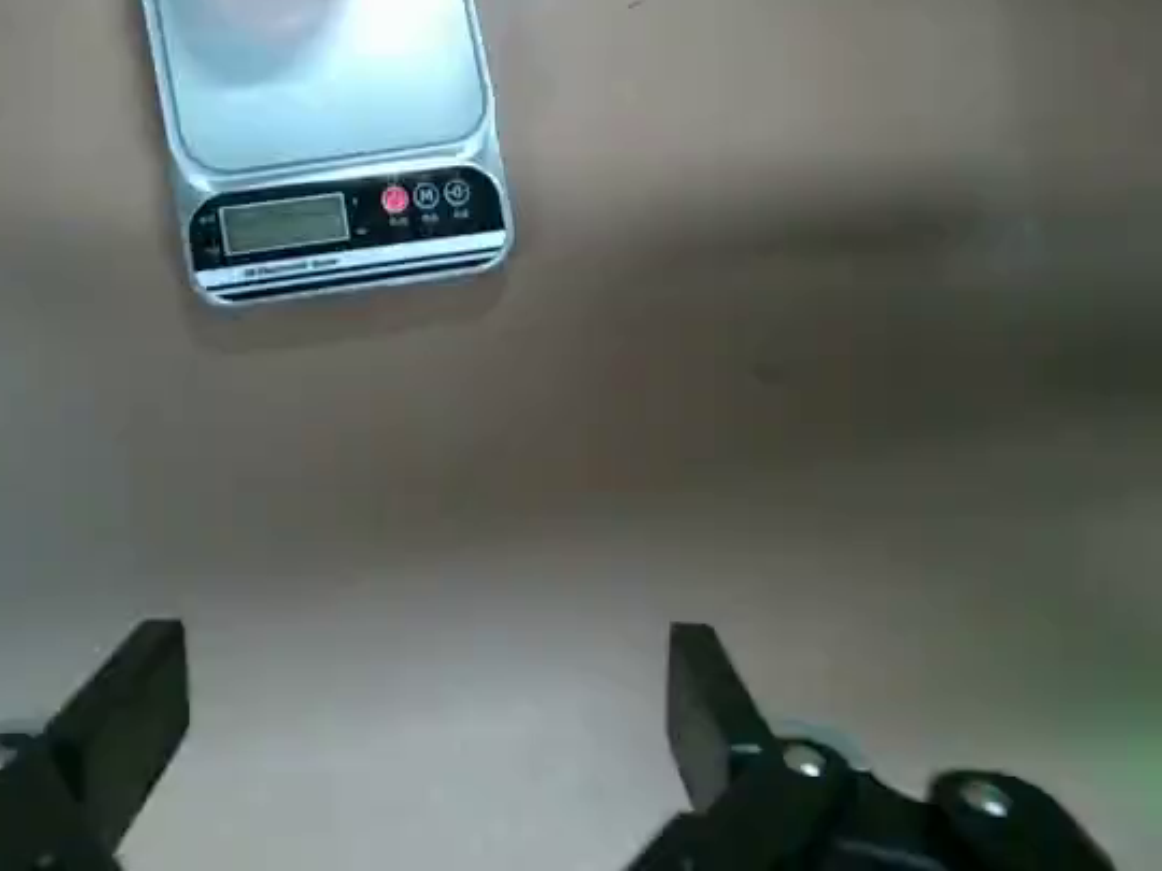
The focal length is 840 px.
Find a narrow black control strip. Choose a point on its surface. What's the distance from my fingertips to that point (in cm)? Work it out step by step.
Where the fingertips would meet: at (433, 637), depth ~ 15.6 cm
Narrow black control strip: at (349, 231), depth ~ 37.8 cm
Forward = object depth - fingertip depth = 37.8 - 15.6 = 22.2 cm
Right of the fingertips ~ -4.9 cm
Down from the fingertips ~ -11.2 cm
Total distance = sqrt(forward**2 + right**2 + down**2) = sqrt(22.2**2 + (-4.9)**2 + (-11.2)**2) = 25.3 cm
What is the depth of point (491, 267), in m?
0.391
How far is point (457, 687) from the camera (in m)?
0.389
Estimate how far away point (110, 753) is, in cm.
11.2
